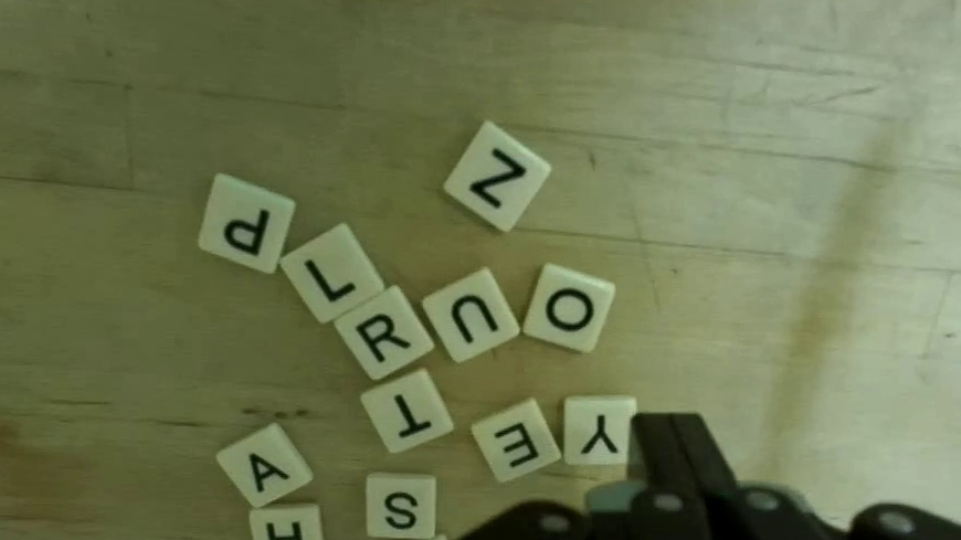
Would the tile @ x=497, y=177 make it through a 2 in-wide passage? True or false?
True.

